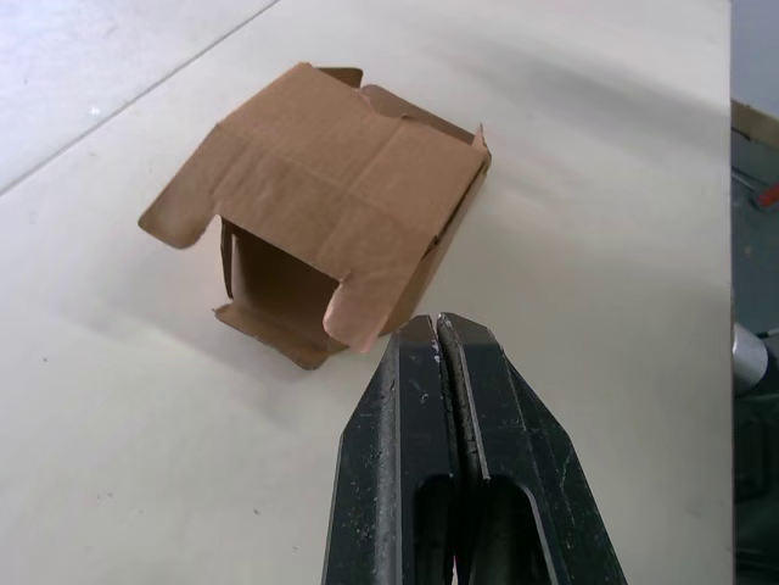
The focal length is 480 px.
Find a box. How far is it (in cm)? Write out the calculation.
Position in the image: (338, 188)
Opposite edges: (203, 140), (433, 272)
Size in the image = √((433 - 203)² + (272 - 140)²) = 265 px
Physical size ≈ 10.5 cm
Distance = focal length × physical size / size in the image = 480 × 10.5 / 265 = 19.0 cm
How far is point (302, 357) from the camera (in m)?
0.19
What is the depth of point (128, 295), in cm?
19.3
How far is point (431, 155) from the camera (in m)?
0.21
